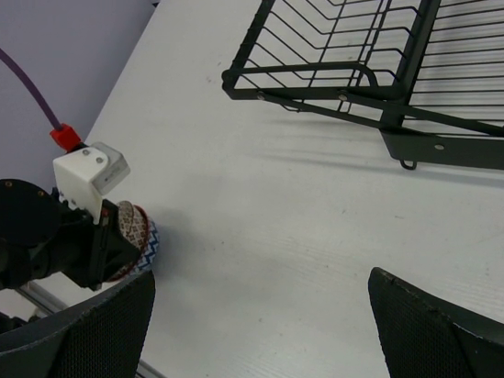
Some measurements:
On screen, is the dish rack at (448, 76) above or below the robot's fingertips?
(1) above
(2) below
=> 1
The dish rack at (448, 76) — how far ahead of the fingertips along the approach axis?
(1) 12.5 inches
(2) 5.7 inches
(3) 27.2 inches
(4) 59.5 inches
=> 1
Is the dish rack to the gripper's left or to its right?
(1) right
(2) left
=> 1
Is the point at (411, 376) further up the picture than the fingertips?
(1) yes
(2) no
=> 2
